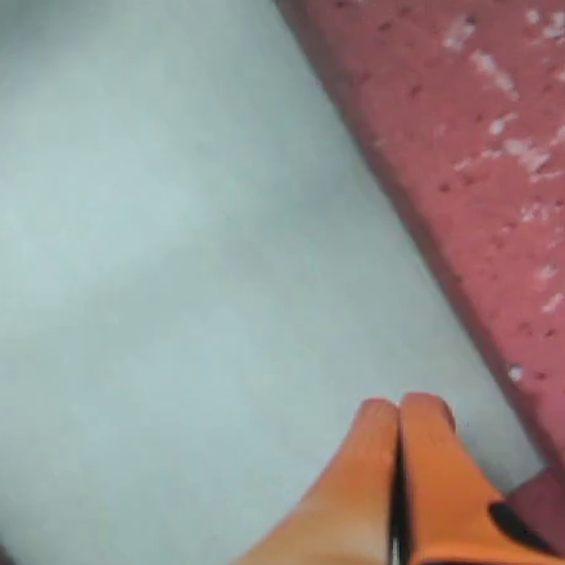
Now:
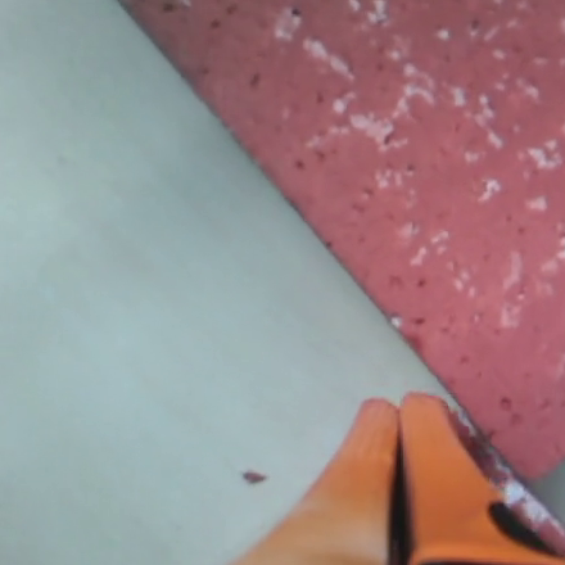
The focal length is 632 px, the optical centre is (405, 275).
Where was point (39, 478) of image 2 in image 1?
[143, 460]
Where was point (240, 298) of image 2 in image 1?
[360, 306]
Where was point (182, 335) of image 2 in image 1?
[299, 337]
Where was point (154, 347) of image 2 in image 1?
[271, 345]
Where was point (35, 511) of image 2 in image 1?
[134, 493]
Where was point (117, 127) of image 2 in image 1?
[264, 122]
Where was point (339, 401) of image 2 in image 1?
hidden
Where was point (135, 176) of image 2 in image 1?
[275, 172]
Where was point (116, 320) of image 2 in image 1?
[237, 313]
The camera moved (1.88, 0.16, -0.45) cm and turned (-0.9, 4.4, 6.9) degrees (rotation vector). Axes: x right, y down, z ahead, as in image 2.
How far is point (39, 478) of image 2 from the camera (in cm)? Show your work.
In image 1: (143, 460)
Lens distortion: small
With the camera's turn undone = (143, 460) rotated by (0.9, -4.4, -6.9) degrees = (110, 489)
Parallax in x = 110 - 39 = 71 px
Pixels from centre = 110 - 405 = -295 px
Depth = (focal length * move right - pixels from centre * move ahead) / parallax = (632 * 1.88 - (-295) * (-0.45)) / 71 = (1188.16 - 132.75) / 71 = 1055.41 / 71 = 14.9 cm
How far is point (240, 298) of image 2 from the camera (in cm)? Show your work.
In image 1: (360, 306)
Lens distortion: small
With the camera's turn undone = (360, 306) rotated by (0.9, -4.4, -6.9) degrees = (315, 304)
Parallax in x = 315 - 240 = 75 px
Pixels from centre = 315 - 405 = -90 px
Depth = (focal length * move right - pixels from centre * move ahead) / parallax = (632 * 1.88 - (-90) * (-0.45)) / 75 = (1188.16 - 40.5) / 75 = 1147.66 / 75 = 15.3 cm
